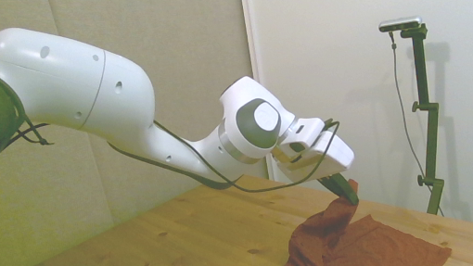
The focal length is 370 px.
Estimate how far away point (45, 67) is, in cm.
40.5
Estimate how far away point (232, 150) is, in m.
0.602
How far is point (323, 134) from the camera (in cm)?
66.2
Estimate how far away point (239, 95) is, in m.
0.649
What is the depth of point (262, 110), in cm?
62.1
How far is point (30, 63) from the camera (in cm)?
39.8
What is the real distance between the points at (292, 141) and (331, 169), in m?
0.092
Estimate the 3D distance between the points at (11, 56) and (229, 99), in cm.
32.3
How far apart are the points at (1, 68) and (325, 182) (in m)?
0.554
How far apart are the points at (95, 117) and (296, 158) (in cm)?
37.1
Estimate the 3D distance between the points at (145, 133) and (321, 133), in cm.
30.2
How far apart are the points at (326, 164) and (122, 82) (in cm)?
38.0
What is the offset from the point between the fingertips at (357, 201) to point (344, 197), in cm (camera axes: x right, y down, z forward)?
-2.8, -0.9, -0.5
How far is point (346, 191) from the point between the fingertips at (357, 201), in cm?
4.4
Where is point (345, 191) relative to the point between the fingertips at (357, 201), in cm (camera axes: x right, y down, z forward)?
-2.9, -2.5, -2.5
